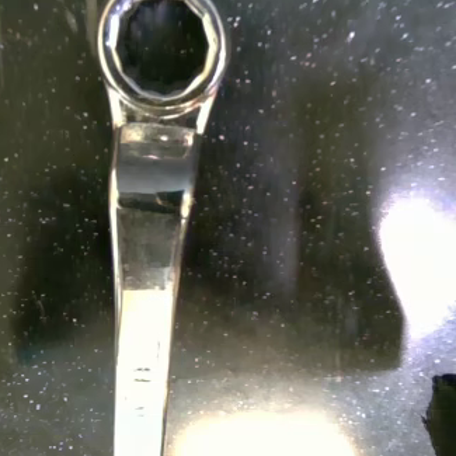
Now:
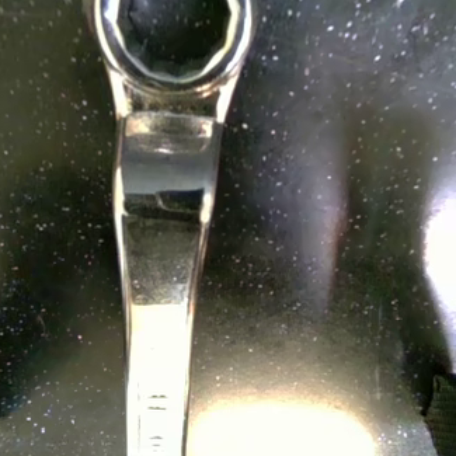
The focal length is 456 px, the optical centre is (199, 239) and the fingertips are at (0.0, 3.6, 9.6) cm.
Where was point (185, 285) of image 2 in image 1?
[169, 269]
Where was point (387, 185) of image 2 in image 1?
[344, 191]
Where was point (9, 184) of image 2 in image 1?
[17, 182]
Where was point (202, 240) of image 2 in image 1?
[183, 234]
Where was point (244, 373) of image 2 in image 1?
[220, 356]
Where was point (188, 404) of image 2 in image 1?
[170, 382]
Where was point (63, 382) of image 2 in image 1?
[58, 361]
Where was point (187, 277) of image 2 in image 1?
[170, 261]
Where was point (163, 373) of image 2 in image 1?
[148, 349]
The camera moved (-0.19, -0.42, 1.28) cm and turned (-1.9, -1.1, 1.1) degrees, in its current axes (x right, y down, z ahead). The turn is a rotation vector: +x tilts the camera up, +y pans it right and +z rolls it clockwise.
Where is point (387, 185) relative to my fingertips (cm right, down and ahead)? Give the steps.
In image 1: (344, 191)
Lens distortion: small
With the camera's turn undone = (344, 191) rotated by (1.9, 1.1, -1.1) degrees = (353, 172)
Disparity in x = 353 - 387 = -34 px
Pixels from centre = 353 - 199 = 154 px
Depth = (focal length * move right - pixels from centre * move ahead) / disparity = (456 * (-0.19) - 154 * 1.28) / (-34) = (-86.64 - 197.12) / (-34) = -283.76 / (-34) = 8.3 cm
Right of the camera = (x - centre x) * depth / focal length = (387 - 199) * 8.3 / 456 = 3.4 cm
Down from the camera = (y - centre y) * depth / focal length = (185 - 239) * 8.3 / 456 = -1.0 cm
From the fingertips = (right, down, depth) - fingertips = (3.4, -1.0, 8.3) - (0.0, 3.6, 9.6) = (3.4, -4.6, -1.3) cm
Between the fingers? no
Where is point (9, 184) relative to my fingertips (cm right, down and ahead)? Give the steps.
In image 1: (17, 182)
Lens distortion: small
With the camera's turn undone = (17, 182) rotated by (1.9, 1.1, -1.1) degrees = (25, 170)
Disparity in x = 25 - 9 = 16 px
Pixels from centre = 25 - 199 = -174 px
Depth = (focal length * move right - pixels from centre * move ahead) / disparity = (456 * (-0.19) - (-174) * 1.28) / 16 = (-86.64 - (-222.72)) / 16 = 136.08 / 16 = 8.5 cm
Right of the camera = (x - centre x) * depth / focal length = (9 - 199) * 8.5 / 456 = -3.5 cm
Down from the camera = (y - centre y) * depth / focal length = (184 - 239) * 8.5 / 456 = -1.0 cm
From the fingertips = (right, down, depth) - fingertips = (-3.5, -1.0, 8.5) - (0.0, 3.6, 9.6) = (-3.5, -4.6, -1.1) cm
Between the fingers? no
